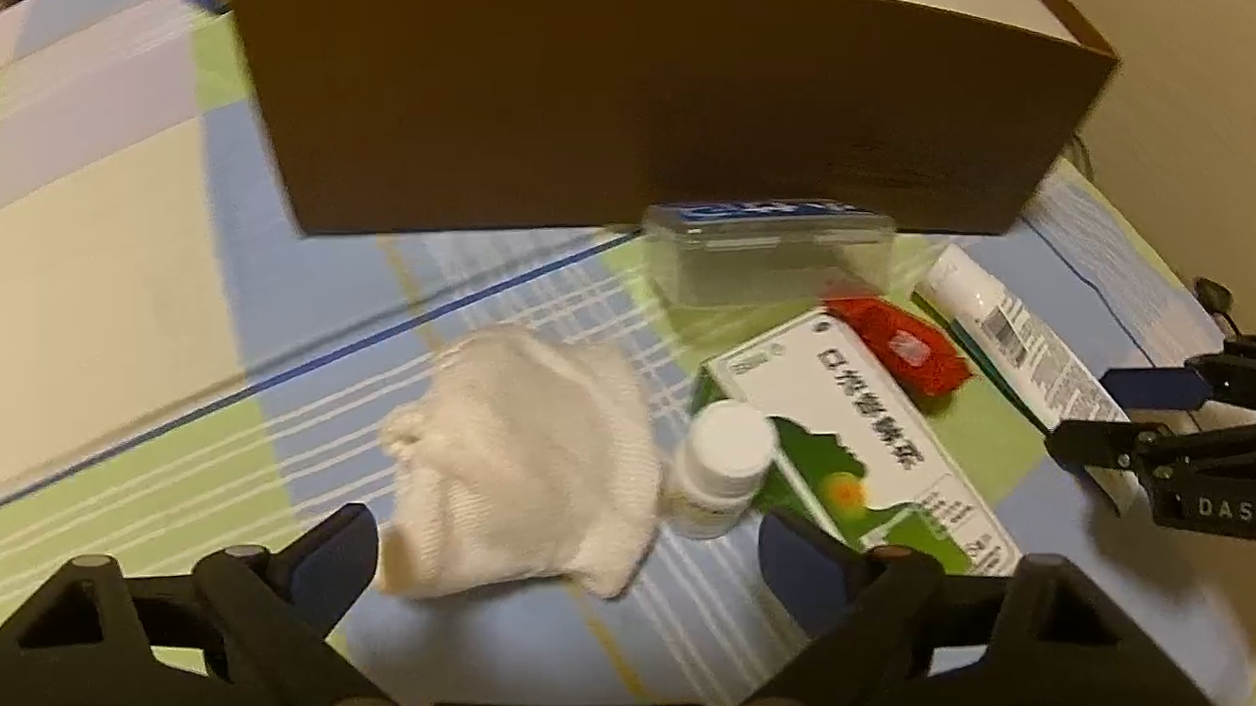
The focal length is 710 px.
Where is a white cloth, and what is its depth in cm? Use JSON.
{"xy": [527, 458], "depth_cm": 18.3}
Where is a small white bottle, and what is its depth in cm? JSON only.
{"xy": [726, 453], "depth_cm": 18.6}
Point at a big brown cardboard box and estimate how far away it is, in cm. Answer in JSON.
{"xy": [505, 11], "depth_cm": 19.6}
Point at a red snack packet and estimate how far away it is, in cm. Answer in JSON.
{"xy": [919, 355], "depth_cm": 22.8}
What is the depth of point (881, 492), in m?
0.197
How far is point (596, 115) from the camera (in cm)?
23.5
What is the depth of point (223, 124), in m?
0.314
